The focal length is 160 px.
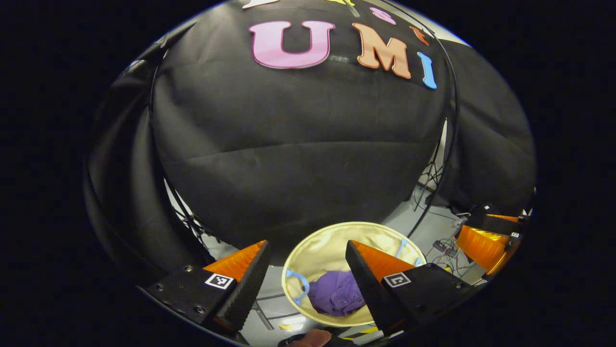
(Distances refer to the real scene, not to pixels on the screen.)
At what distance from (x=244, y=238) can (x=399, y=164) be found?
0.875 meters

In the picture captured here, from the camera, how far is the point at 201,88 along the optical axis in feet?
0.987

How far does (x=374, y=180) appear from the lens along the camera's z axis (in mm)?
706

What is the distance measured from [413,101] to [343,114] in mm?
413

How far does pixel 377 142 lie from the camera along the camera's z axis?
0.583 m

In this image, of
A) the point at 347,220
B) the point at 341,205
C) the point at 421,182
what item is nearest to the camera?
the point at 341,205

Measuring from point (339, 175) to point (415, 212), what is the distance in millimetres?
1157

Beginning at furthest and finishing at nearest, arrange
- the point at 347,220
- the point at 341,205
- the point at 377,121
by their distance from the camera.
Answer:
1. the point at 347,220
2. the point at 341,205
3. the point at 377,121

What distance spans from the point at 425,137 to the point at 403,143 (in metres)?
0.222

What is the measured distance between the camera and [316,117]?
0.478m

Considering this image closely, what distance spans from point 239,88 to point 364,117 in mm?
448

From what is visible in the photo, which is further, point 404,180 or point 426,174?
point 426,174

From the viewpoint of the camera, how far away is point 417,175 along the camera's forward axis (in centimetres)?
82.7

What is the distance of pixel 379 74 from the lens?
1.412 ft

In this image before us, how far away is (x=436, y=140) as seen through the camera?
0.708 metres

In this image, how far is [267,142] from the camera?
0.468 meters

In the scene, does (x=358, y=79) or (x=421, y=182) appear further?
(x=421, y=182)

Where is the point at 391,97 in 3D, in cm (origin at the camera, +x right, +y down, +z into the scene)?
(35.5, -37.5, 49.6)

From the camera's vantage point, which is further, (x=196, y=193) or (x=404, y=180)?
(x=404, y=180)

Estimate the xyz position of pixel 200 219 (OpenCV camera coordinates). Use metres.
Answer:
(-0.437, 0.201, 0.497)

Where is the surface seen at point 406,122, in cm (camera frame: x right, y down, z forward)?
(47.1, -28.7, 57.5)

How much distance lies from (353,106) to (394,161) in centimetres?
37.7

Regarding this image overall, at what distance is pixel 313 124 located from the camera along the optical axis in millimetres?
487
